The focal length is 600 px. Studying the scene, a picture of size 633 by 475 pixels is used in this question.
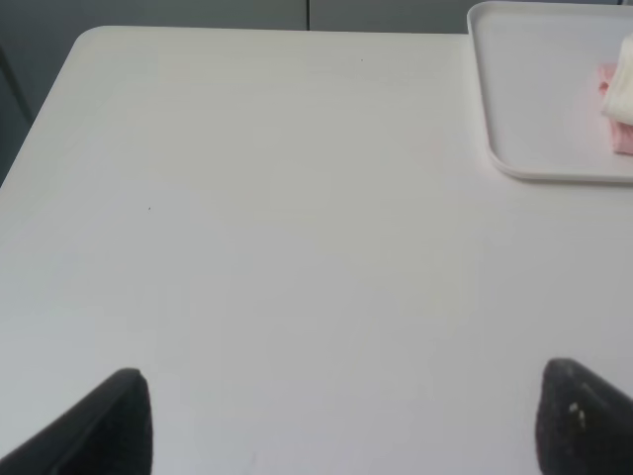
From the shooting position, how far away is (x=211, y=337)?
1.357 ft

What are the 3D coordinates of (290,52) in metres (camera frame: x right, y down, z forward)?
(-0.026, -0.187, 0.622)

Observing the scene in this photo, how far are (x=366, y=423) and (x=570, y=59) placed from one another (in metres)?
0.439

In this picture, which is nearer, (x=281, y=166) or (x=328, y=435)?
(x=328, y=435)

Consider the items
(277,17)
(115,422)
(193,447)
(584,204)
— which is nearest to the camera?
(115,422)

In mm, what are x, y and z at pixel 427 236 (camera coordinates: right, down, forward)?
(88, 1, 471)

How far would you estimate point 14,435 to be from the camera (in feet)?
1.219

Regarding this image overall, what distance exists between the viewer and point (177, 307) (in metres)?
0.429

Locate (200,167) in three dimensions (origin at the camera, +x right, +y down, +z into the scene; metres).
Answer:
(-0.099, -0.057, 0.518)

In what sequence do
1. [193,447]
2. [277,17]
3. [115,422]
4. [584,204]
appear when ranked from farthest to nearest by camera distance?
[277,17]
[584,204]
[193,447]
[115,422]

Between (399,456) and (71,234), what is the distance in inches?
11.64

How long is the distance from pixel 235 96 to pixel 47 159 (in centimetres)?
17.7

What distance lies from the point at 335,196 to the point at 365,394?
176 mm

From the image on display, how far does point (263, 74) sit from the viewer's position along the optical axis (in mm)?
600

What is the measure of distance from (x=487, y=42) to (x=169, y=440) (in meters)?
0.497

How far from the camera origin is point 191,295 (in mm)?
436

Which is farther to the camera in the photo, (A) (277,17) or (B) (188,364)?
(A) (277,17)

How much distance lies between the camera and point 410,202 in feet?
1.623

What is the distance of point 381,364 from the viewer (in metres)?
0.400

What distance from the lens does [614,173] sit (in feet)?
1.659

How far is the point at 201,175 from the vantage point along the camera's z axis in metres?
0.512

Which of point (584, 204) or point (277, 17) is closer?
point (584, 204)

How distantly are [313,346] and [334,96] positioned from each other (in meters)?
0.270
